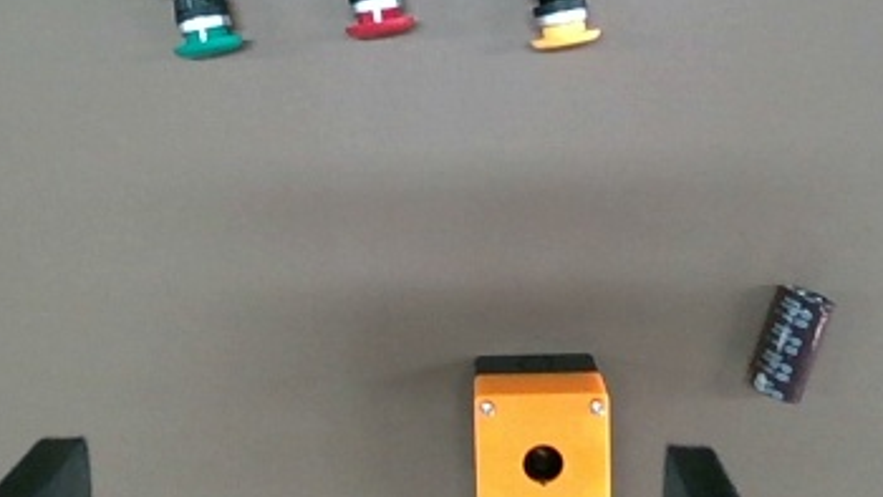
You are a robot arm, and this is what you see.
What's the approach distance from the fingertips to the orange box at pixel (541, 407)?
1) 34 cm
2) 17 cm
1
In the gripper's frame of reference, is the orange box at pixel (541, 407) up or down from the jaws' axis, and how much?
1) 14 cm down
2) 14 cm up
1
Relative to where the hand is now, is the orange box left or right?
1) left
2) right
2
